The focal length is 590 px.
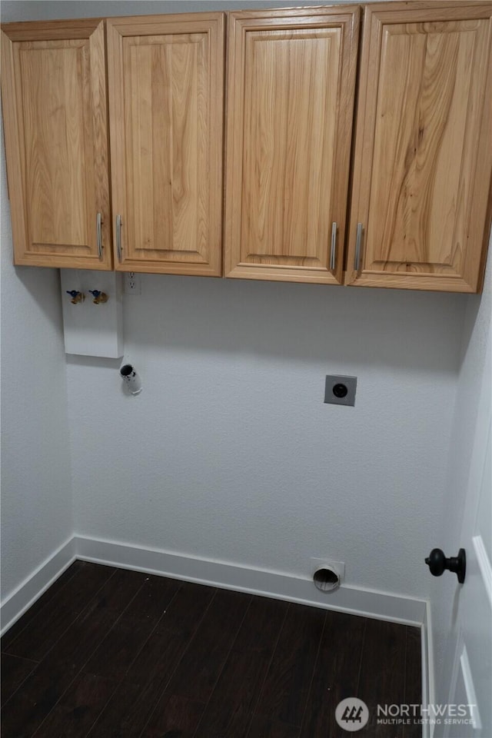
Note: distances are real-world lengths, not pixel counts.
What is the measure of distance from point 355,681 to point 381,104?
1853 millimetres

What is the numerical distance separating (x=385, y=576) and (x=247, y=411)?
0.85 m

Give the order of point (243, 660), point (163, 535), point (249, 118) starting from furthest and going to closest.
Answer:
point (163, 535), point (243, 660), point (249, 118)

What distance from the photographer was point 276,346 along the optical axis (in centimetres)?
224

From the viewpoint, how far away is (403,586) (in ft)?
7.61

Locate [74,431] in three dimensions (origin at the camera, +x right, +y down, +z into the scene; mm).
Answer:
(-747, 272, 2576)

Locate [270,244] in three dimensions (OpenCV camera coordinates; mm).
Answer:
(77, -385, 1827)

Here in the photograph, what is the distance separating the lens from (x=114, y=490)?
8.50ft

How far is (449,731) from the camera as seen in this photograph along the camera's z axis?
3.97ft

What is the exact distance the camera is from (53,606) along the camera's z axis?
238 centimetres

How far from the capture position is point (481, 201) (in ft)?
5.35

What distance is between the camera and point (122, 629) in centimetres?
226

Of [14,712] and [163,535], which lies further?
[163,535]

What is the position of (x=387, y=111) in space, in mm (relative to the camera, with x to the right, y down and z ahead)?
(391, -716, 1645)

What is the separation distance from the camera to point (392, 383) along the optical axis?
84.6 inches

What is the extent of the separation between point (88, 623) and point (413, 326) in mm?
1663

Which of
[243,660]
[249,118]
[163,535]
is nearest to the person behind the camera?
[249,118]

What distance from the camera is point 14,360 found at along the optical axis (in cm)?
216

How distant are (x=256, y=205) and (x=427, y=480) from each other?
1179 millimetres

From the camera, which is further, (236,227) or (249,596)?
(249,596)

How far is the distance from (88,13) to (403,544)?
90.1 inches

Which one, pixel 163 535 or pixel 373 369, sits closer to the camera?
pixel 373 369

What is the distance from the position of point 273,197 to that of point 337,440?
959 millimetres
